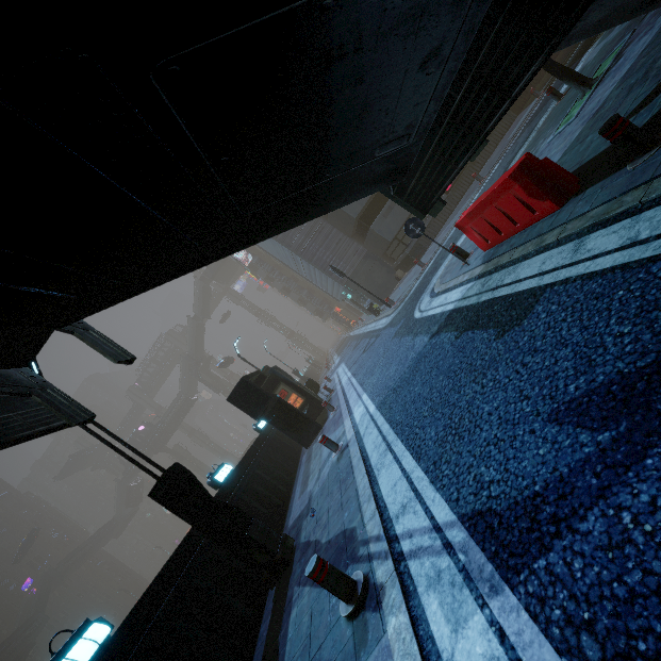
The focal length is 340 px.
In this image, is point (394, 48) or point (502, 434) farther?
point (502, 434)

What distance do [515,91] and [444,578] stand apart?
421cm

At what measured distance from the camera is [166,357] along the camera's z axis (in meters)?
78.5

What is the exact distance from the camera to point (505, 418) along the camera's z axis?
10.9 ft

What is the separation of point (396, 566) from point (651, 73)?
7836 millimetres

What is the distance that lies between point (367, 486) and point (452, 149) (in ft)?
16.1

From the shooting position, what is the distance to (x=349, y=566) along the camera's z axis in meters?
4.30

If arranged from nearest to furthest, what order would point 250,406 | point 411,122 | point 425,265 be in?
1. point 411,122
2. point 250,406
3. point 425,265

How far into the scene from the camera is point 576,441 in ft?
7.90

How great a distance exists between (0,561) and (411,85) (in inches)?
3247

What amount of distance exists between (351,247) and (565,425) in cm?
2244

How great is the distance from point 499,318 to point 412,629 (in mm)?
3786

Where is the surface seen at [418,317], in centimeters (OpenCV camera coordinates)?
(262, -38, 1013)

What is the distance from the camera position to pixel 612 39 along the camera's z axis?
9465 millimetres

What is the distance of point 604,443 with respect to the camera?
7.24 feet

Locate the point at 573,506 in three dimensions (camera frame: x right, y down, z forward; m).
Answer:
(1.51, 1.10, 2.13)

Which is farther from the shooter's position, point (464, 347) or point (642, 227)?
point (464, 347)

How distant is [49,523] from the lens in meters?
61.8

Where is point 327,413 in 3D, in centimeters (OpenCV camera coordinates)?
(-15, 378, 1545)

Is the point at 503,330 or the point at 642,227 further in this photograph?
the point at 503,330

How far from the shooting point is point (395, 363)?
916cm

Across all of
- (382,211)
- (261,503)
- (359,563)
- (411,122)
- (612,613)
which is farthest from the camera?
(382,211)

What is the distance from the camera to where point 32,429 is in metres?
5.04
